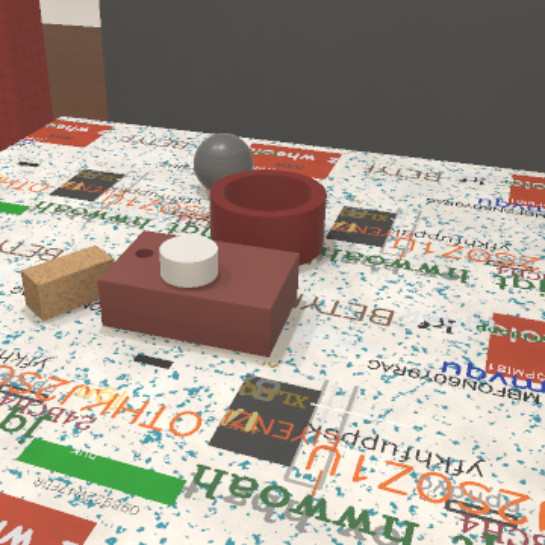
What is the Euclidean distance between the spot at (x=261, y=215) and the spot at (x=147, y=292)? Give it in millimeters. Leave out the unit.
127

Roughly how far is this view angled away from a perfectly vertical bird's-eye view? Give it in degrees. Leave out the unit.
60

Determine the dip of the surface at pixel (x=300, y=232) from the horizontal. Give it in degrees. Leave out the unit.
90

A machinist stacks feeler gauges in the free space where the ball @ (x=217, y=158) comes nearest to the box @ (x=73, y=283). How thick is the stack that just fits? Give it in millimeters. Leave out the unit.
173

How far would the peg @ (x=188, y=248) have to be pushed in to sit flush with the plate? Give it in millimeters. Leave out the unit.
20

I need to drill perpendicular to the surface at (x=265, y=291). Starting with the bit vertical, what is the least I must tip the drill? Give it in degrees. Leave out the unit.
0

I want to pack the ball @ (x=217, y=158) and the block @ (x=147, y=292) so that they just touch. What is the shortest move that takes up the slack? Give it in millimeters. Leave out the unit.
147

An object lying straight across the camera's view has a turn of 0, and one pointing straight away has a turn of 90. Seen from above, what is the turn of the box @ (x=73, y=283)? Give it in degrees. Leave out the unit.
42

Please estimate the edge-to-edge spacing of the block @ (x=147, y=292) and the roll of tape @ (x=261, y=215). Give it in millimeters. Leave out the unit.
33

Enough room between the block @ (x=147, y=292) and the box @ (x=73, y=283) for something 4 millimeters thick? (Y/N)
Y

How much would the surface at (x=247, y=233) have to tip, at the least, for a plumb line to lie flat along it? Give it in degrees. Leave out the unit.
0

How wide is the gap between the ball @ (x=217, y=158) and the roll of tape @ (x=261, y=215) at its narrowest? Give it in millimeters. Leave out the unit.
39

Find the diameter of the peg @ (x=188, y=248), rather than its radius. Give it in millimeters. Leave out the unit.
41

